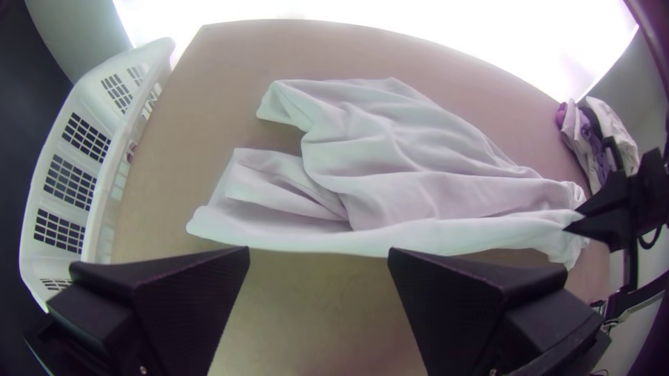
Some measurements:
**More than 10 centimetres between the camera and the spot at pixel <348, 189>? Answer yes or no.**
Yes

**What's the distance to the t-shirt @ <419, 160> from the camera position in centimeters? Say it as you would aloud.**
Twenty-seven centimetres

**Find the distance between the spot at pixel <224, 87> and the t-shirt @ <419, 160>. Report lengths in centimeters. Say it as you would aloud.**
Thirty centimetres

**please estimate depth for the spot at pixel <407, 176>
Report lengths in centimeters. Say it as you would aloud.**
Twenty-three centimetres

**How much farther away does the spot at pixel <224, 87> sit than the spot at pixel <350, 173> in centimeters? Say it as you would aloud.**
Seven centimetres

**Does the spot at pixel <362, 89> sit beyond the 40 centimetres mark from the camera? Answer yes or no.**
No

